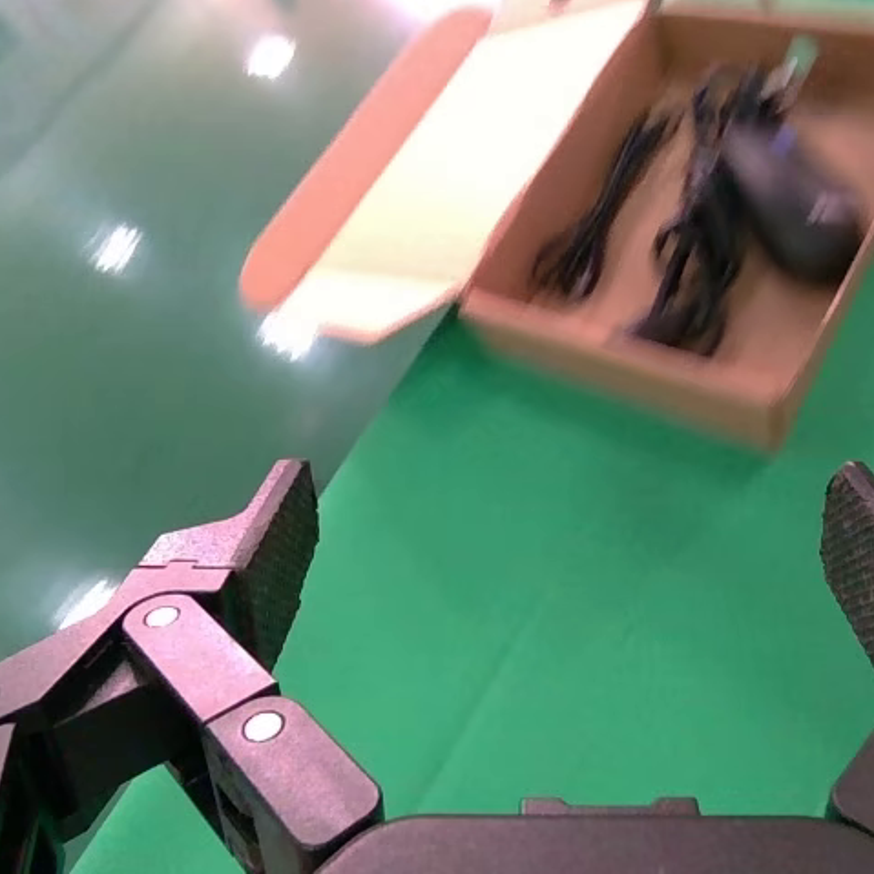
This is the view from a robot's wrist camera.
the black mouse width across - 4.3 cm
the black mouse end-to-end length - 9.8 cm
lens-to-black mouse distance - 39.4 cm
